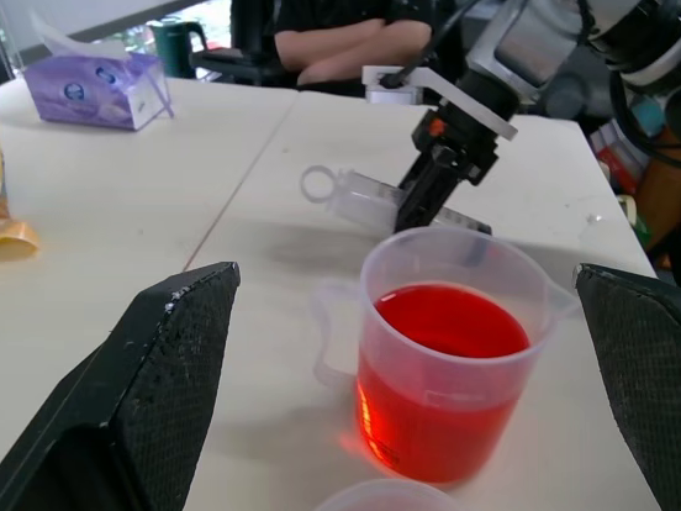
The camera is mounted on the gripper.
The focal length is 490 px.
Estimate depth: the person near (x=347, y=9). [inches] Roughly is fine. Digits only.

40

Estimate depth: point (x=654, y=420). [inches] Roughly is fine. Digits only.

3

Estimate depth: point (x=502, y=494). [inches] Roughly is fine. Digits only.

10

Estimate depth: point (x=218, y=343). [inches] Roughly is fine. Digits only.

4

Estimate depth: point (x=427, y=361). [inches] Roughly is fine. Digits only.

8

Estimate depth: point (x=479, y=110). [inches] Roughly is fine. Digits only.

13

